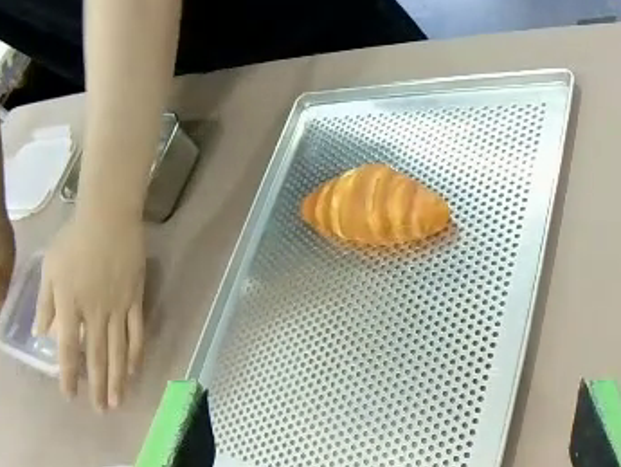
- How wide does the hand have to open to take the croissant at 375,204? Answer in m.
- 0.072m
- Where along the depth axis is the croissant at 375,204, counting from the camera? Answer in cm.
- 52.9cm
